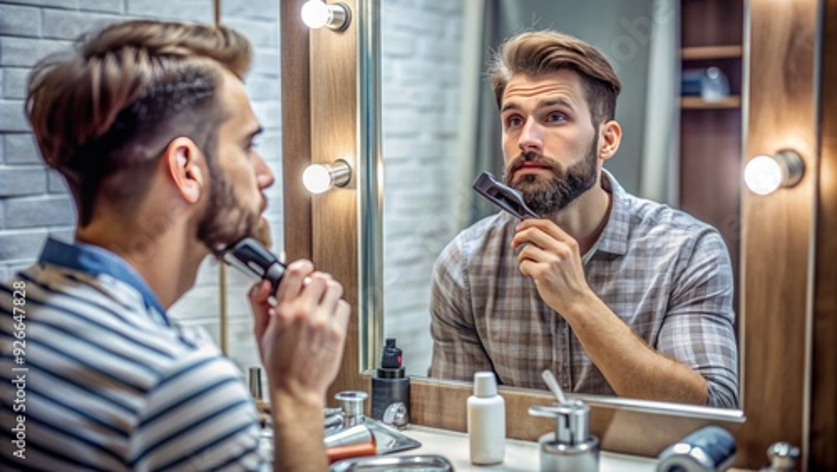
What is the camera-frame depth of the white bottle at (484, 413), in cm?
110.3
